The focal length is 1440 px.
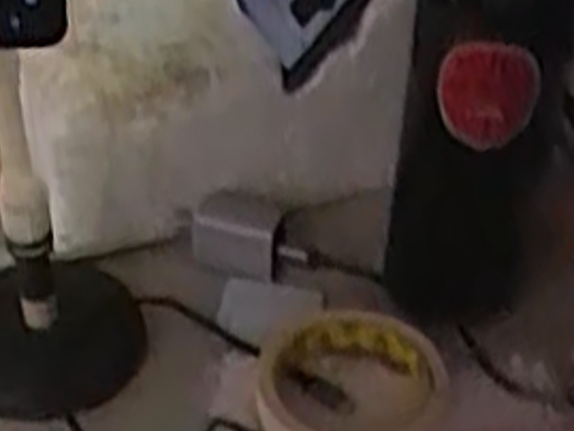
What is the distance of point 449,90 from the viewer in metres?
0.684

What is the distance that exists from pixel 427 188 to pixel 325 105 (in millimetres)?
97

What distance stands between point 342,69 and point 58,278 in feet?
0.643

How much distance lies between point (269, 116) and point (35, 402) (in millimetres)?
202

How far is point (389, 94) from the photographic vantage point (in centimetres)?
84.3

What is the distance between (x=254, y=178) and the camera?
82.6cm

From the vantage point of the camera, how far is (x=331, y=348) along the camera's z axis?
0.763m

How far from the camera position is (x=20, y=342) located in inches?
30.08

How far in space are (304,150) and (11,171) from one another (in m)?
0.193

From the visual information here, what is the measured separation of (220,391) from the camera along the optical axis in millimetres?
747

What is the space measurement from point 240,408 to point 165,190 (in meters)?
0.135

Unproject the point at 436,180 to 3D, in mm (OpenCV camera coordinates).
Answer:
(76, -18, 745)

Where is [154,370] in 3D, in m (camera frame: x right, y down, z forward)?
(-0.071, 0.083, 0.768)

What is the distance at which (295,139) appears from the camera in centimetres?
81.9

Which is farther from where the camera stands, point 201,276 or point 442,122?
point 201,276

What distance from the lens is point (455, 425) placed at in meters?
0.749

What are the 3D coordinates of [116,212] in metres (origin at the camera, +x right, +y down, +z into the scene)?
(-0.095, -0.002, 0.794)

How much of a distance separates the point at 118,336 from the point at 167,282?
0.064m

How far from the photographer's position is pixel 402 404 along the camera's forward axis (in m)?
0.741
